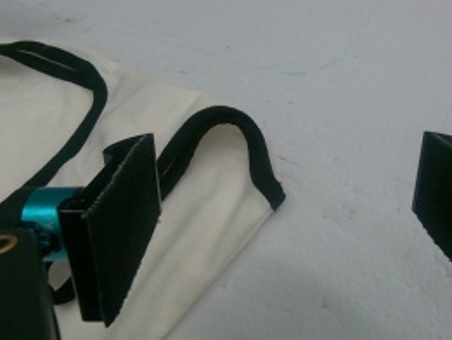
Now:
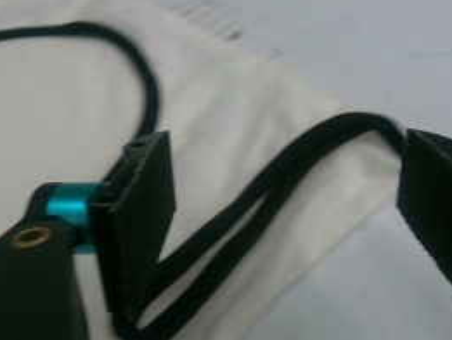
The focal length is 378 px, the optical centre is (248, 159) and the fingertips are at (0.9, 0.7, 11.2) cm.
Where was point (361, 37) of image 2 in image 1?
[241, 64]
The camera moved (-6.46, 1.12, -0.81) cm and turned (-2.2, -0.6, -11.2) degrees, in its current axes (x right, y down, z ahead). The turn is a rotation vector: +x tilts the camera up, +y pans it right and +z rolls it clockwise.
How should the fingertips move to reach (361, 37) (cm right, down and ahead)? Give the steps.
Match in image 1: (241, 64)
Lens distortion: small
Corrected for the turn = (241, 64) rotated by (2.2, 0.6, 11.2) degrees = (265, 49)
Parallax in x = 265 − 361 = -96 px
Pixels from centre = 265 − 248 = 17 px
Depth = (focal length × move right − pixels from centre × move ahead) / parallax = (378 × (-6.46) − 17 × (-0.81)) / (-96) = (-2441.88 − (-13.77)) / (-96) = -2428.11 / (-96) = 25.3 cm
Right of the camera = (x − centre x) × depth / focal length = (361 − 248) × 25.3 / 378 = 7.6 cm
Down from the camera = (y − centre y) × depth / focal length = (37 − 159) × 25.3 / 378 = -8.2 cm
From the fingertips = (right, down, depth) − fingertips = (7.6, -8.2, 25.3) − (0.9, 0.7, 11.2) = (6.7, -8.9, 14.1) cm
Would the fingertips close on that exact spot? no
